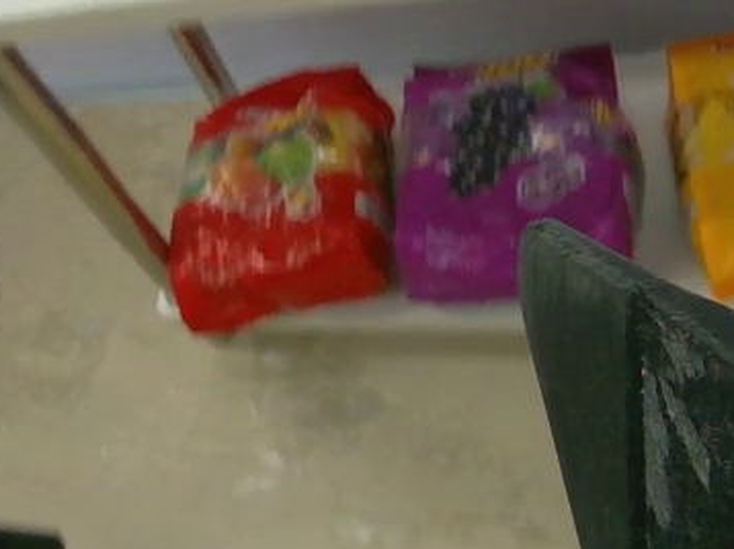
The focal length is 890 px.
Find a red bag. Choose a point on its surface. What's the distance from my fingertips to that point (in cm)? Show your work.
Where the fingertips would meet: at (254, 236), depth ≈ 15.0 cm
Red bag: at (281, 234), depth ≈ 53.1 cm
Forward = object depth - fingertip depth = 53.1 - 15.0 = 38.1 cm
Right of the fingertips ≈ 1.2 cm
Down from the fingertips ≈ 3.7 cm
Distance = sqrt(forward^2 + right^2 + down^2) = sqrt(38.1^2 + 1.2^2 + 3.7^2) = 38.3 cm
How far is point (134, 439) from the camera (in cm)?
63.1
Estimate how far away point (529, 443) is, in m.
0.54
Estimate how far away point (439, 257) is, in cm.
50.2
